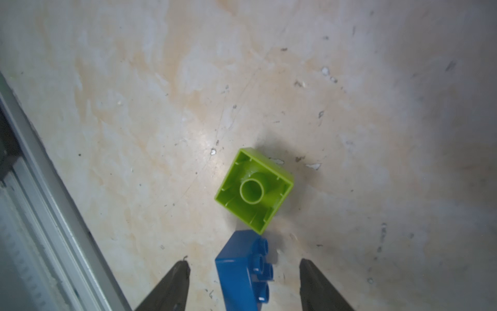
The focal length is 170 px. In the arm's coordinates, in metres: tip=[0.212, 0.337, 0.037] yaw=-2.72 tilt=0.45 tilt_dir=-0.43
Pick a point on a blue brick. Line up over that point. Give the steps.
Blue brick: pixel (243, 271)
Going straight down, the gripper lands at: (246, 265)
Offset right in the image ≈ 0.001 m
Offset up in the image ≈ 0.001 m
Image right, in the arm's axes = (cos(yaw), sin(yaw)) = (cos(-2.72), sin(-2.72)) = (-0.912, -0.409)
Image up, in the arm's axes = (-sin(yaw), cos(yaw)) = (0.409, -0.912)
Move = offset right × image right + offset up × image up = 0.001 × (-0.912, -0.409) + 0.001 × (0.409, -0.912) = (-0.001, -0.001) m
New position = tip + move = (0.212, 0.337) + (-0.001, -0.001) = (0.211, 0.336) m
Length of the move = √((-0.001)² + (-0.001)²) = 0.001 m
Lined up already (within 0.02 m)? 0.001 < 0.02, so yes
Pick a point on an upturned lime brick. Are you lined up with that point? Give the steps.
Upturned lime brick: pixel (254, 190)
Going straight down, the gripper lands at: (246, 265)
Offset right in the image ≈ 0.002 m
Offset up in the image ≈ 0.036 m
Image right, in the arm's axes = (cos(yaw), sin(yaw)) = (cos(-2.72), sin(-2.72)) = (-0.912, -0.409)
Image up, in the arm's axes = (-sin(yaw), cos(yaw)) = (0.409, -0.912)
Move = offset right × image right + offset up × image up = 0.002 × (-0.912, -0.409) + 0.036 × (0.409, -0.912) = (0.013, -0.034) m
New position = tip + move = (0.212, 0.337) + (0.013, -0.034) = (0.225, 0.303) m
Length of the move = √(0.013² + (-0.034)²) = 0.036 m
Lined up (within 0.02 m)? 0.036 ≥ 0.02, so no
